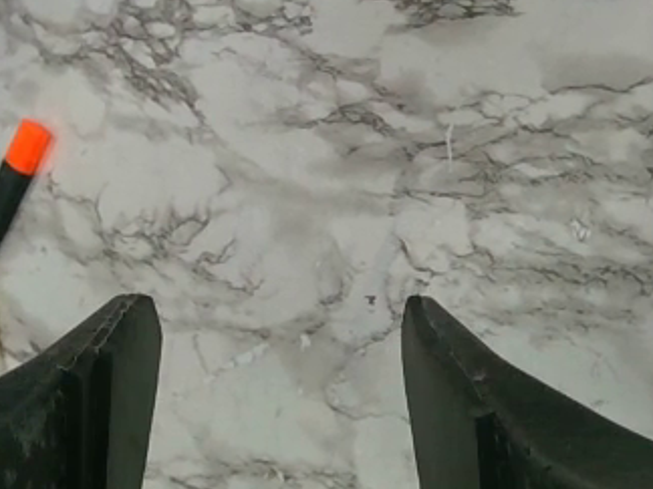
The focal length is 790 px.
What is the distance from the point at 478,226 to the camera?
1.340 feet

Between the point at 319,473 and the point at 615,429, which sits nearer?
the point at 615,429

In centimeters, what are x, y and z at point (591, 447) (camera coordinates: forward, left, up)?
(7.8, -2.6, -2.0)

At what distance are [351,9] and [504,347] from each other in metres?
0.209

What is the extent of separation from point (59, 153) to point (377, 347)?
0.279m

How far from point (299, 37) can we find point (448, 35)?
94 millimetres

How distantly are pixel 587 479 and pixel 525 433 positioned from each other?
1.7 cm

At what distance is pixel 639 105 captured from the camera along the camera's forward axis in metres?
0.376

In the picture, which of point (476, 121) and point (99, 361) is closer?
point (99, 361)

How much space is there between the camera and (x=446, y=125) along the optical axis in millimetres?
421

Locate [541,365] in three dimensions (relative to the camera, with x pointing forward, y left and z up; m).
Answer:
(0.388, -0.104, -0.058)

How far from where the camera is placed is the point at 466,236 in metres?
0.411

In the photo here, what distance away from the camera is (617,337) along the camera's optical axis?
0.373 meters

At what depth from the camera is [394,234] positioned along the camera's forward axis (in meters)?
0.430

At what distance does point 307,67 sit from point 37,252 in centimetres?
24.3

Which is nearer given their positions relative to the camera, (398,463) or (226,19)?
(398,463)

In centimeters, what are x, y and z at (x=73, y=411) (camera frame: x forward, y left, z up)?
(9.7, 3.1, -2.0)

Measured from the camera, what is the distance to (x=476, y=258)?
1.335ft

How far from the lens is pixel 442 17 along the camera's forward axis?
427 millimetres

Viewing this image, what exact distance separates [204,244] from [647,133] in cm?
26.0

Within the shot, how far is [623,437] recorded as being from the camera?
82 millimetres

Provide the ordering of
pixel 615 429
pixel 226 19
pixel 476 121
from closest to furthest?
pixel 615 429 → pixel 476 121 → pixel 226 19

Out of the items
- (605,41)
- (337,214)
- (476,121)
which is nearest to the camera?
(605,41)
